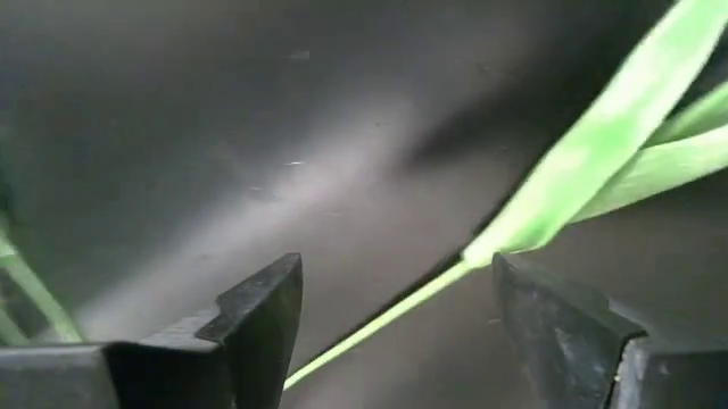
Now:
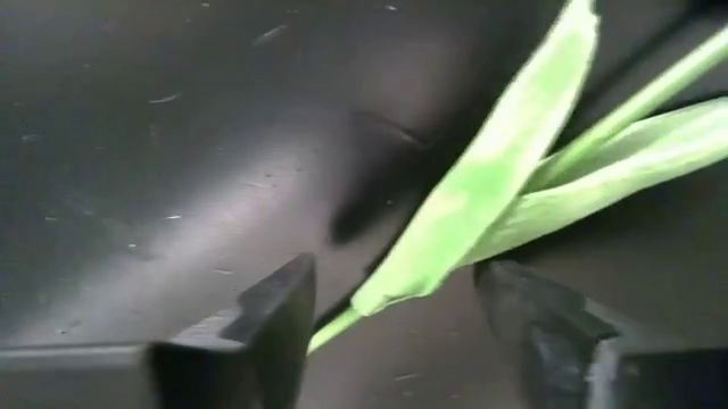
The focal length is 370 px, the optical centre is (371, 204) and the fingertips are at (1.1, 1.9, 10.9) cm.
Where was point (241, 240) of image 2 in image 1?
[352, 183]
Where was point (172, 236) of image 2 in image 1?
[291, 180]
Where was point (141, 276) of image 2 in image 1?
[259, 217]
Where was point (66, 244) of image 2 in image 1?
[201, 187]
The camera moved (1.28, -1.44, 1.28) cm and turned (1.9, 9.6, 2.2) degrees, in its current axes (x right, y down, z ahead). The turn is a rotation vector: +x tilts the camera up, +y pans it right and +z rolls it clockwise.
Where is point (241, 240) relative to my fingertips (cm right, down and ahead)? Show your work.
Match in image 1: (352, 183)
Lens distortion: small
Corrected for the turn = (352, 183) rotated by (-1.9, -9.6, -2.2) degrees = (288, 197)
Disparity in x = 288 − 241 = 47 px
Pixels from centre = 288 − 371 = -83 px
Depth = (focal length × move right − pixels from centre × move ahead) / disparity = (370 × 1.28 − (-83) × 1.28) / 47 = (473.6 − (-106.24)) / 47 = 579.84 / 47 = 12.3 cm
Right of the camera = (x − centre x) × depth / focal length = (241 − 371) × 12.3 / 370 = -4.3 cm
Down from the camera = (y − centre y) × depth / focal length = (240 − 204) × 12.3 / 370 = 1.2 cm
From the fingertips = (right, down, depth) − fingertips = (-4.3, 1.2, 12.3) − (1.1, 1.9, 10.9) = (-5.4, -0.7, 1.4) cm
Is that point where the fingertips would close? no
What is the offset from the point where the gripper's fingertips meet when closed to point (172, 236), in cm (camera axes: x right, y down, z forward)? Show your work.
Match in image 1: (291, 180)
Lens distortion: small
Corrected for the turn = (291, 180) rotated by (-1.9, -9.6, -2.2) degrees = (223, 196)
Disparity in x = 223 − 172 = 51 px
Pixels from centre = 223 − 371 = -148 px
Depth = (focal length × move right − pixels from centre × move ahead) / disparity = (370 × 1.28 − (-148) × 1.28) / 51 = (473.6 − (-189.44)) / 51 = 663.04 / 51 = 13.0 cm
Right of the camera = (x − centre x) × depth / focal length = (172 − 371) × 13.0 / 370 = -7.0 cm
Down from the camera = (y − centre y) × depth / focal length = (236 − 204) × 13.0 / 370 = 1.1 cm
From the fingertips = (right, down, depth) − fingertips = (-7.0, 1.1, 13.0) − (1.1, 1.9, 10.9) = (-8.1, -0.8, 2.1) cm
Is that point where the fingertips would close? no
